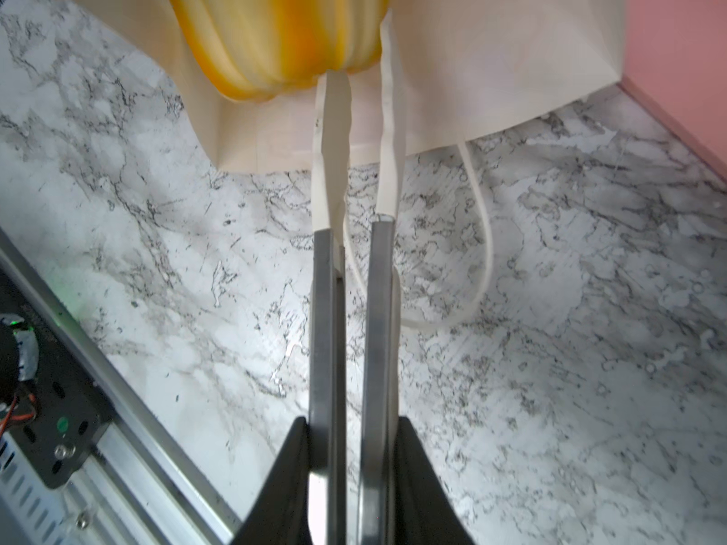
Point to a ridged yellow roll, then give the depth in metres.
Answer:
[282, 42], 0.097 metres

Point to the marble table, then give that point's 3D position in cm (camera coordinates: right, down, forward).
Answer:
(594, 378), at (12.8, 5.5, 17.4)

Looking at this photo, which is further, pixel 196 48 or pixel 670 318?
pixel 670 318

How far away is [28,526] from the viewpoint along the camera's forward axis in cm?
23.5

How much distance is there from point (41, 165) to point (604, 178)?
436mm

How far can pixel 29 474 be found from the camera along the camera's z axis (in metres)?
0.24

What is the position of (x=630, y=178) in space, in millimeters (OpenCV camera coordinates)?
(153, -51, 177)

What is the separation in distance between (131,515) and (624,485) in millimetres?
315

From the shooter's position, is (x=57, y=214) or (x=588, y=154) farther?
(x=57, y=214)

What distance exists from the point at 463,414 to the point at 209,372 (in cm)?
17.2

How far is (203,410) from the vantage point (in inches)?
8.51

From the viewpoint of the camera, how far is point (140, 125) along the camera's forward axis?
0.798 ft

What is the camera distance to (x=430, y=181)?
0.20m

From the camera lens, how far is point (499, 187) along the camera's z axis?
0.19 m

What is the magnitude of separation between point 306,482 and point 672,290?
21.0 cm

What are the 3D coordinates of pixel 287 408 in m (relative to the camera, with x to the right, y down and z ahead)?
(-0.051, 0.085, 0.205)

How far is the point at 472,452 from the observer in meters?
0.18

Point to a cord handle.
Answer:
(488,247)

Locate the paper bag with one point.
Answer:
[500,71]

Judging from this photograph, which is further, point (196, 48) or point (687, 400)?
point (687, 400)

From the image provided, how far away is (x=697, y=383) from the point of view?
16.6cm
